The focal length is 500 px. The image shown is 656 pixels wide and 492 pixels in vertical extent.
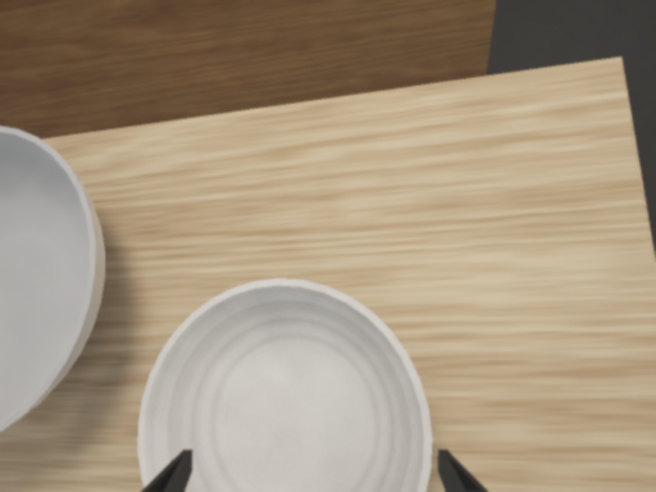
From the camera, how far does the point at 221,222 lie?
267mm

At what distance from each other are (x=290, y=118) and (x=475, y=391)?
0.546 ft

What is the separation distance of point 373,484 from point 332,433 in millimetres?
28

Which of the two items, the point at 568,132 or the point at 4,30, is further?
the point at 4,30

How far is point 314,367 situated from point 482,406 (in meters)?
0.077

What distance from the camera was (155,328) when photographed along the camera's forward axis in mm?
263

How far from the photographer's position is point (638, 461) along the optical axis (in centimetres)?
20.1

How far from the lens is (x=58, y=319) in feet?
0.897

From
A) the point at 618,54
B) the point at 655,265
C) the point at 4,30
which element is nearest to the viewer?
the point at 655,265

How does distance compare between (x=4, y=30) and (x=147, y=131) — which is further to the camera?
(x=4, y=30)

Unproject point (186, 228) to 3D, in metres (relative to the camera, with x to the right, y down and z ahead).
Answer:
(-0.077, -0.009, 0.271)

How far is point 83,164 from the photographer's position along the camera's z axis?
296 mm

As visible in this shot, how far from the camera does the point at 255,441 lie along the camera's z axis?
23.5 cm

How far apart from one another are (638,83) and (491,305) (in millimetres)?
814

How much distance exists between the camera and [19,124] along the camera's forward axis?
3.386 ft

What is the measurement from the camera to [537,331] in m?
0.220

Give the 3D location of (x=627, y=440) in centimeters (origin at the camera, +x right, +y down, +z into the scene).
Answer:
(12.3, 8.0, 20.4)

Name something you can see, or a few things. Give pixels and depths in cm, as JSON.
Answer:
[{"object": "bowl", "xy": [286, 396], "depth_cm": 23.6}]
